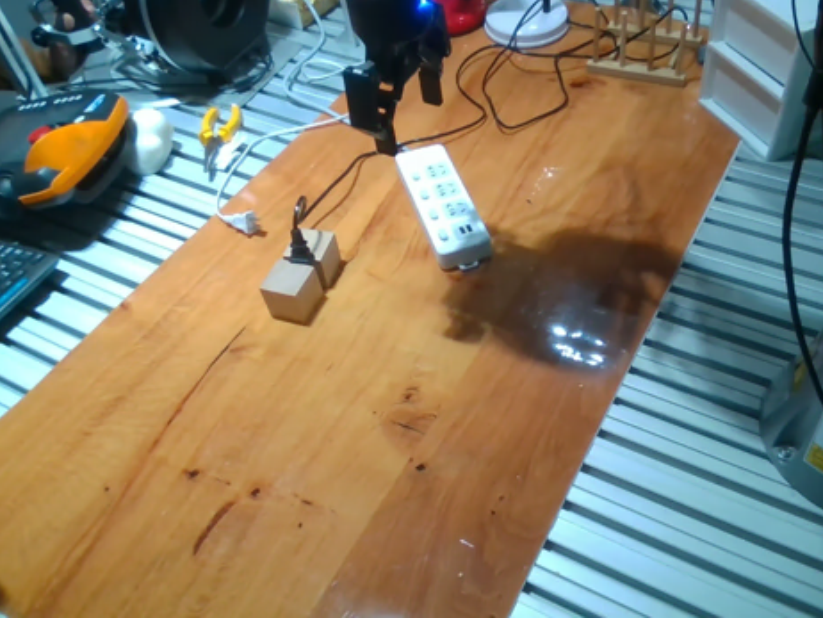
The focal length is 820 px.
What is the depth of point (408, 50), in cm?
77.2
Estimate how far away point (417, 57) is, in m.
0.79
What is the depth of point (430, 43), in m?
0.84
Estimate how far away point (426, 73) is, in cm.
83.9
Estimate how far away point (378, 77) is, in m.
0.77
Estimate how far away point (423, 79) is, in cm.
84.7
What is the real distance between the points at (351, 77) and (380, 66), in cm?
3.0
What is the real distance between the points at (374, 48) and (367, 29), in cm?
1.9
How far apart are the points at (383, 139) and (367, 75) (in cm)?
8.0
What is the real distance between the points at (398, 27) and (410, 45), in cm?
5.3
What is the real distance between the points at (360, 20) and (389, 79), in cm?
6.1
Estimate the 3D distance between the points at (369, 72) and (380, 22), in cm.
4.3
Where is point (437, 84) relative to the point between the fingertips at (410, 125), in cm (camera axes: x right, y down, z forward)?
2.7, -4.3, 0.3
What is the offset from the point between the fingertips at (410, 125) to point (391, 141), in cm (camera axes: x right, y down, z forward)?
-1.3, 2.5, -4.5
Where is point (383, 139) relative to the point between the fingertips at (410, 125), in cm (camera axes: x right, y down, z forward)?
-1.9, 2.4, -5.1
